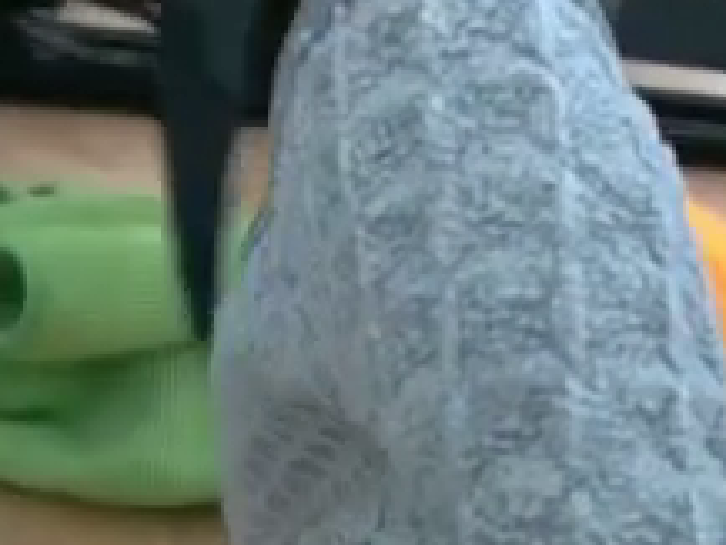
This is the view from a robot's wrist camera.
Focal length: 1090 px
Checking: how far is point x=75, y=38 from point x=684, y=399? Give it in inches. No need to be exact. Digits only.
21
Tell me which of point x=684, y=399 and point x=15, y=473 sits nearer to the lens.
point x=684, y=399
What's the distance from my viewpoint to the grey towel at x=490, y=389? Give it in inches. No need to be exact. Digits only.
3
